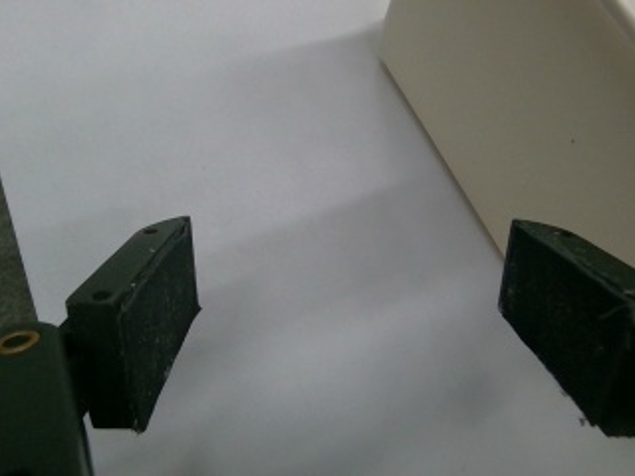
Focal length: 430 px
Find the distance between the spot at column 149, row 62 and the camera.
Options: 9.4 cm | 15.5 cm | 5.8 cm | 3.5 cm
15.5 cm

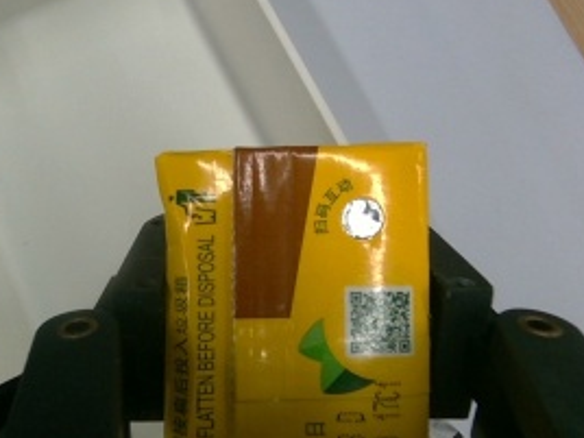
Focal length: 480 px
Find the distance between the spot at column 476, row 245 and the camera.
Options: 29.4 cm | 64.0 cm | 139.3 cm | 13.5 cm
29.4 cm

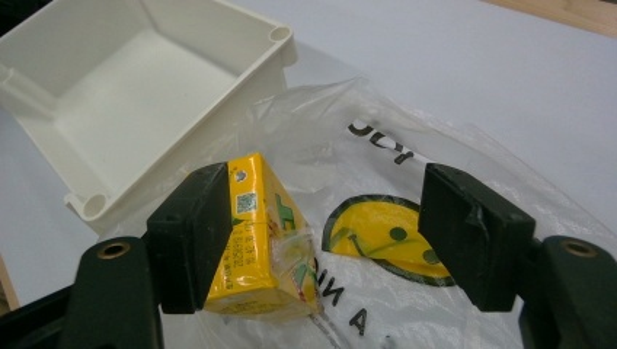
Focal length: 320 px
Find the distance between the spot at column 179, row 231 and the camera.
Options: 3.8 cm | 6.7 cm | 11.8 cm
6.7 cm

